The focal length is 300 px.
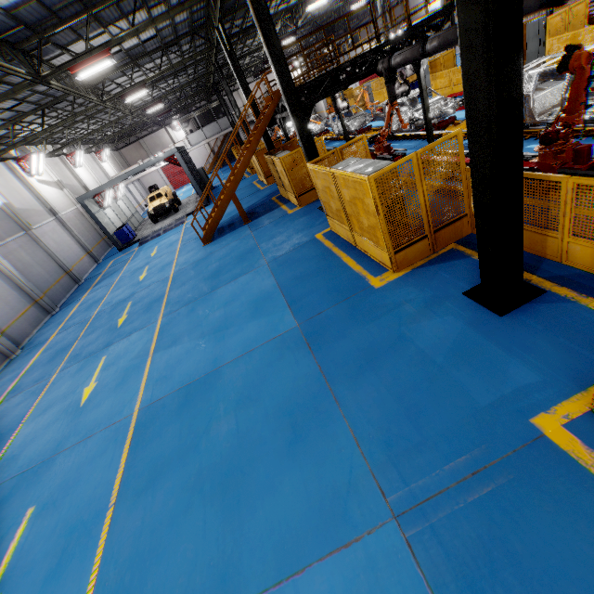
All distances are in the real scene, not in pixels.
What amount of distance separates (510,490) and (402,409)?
139cm

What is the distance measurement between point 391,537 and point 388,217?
16.9 feet

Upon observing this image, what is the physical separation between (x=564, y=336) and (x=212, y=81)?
33.7 meters

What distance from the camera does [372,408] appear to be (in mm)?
4355

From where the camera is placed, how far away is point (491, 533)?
9.36 feet

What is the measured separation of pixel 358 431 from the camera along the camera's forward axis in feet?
13.7

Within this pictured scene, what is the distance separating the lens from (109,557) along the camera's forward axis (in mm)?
4191

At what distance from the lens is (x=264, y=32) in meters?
8.92

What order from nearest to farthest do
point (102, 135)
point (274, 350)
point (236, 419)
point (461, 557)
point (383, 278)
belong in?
point (461, 557)
point (236, 419)
point (274, 350)
point (383, 278)
point (102, 135)

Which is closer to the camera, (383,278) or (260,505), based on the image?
(260,505)

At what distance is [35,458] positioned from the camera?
22.0 feet

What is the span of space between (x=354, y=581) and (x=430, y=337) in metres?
3.37

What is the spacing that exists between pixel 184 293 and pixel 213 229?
4992mm

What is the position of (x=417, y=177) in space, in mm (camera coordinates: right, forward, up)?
(2355, 5820, 2337)

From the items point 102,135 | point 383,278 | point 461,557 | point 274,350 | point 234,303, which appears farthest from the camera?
point 102,135

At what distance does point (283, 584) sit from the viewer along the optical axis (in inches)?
125

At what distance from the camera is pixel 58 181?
77.0 feet

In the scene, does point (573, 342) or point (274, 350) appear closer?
point (573, 342)

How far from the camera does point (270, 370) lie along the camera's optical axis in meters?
5.86

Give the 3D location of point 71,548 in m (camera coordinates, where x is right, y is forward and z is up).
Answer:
(-3.47, 4.56, -3.85)

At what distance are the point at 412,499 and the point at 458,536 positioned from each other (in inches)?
19.5

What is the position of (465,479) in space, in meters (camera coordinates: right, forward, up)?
(1.85, 3.26, -2.00)
